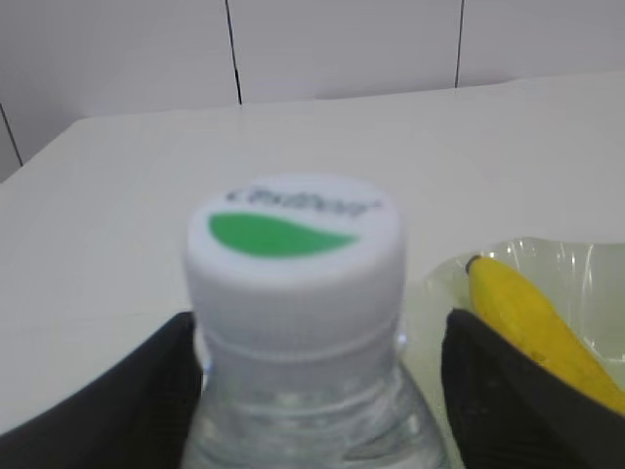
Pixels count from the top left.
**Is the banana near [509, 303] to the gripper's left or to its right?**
right

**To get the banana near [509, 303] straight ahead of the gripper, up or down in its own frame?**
down

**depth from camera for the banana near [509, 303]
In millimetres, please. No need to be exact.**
241

